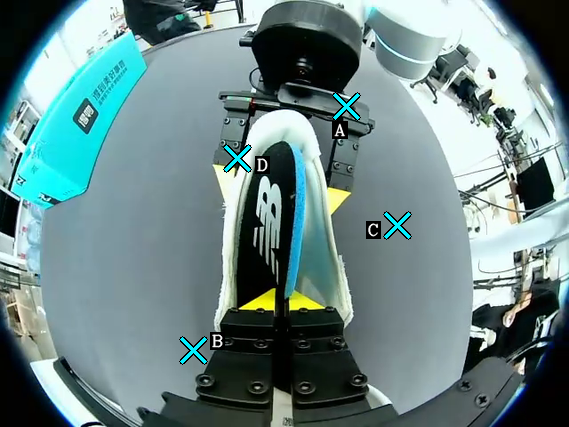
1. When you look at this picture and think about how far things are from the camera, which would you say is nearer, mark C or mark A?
Mark A, by the look of it.
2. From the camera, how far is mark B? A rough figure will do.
The depth is 0.16 m.
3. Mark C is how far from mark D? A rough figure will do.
I get 0.21 m.
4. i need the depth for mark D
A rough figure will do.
The camera is 0.15 m from mark D.
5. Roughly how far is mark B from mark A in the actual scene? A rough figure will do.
Estimated: 0.29 m.
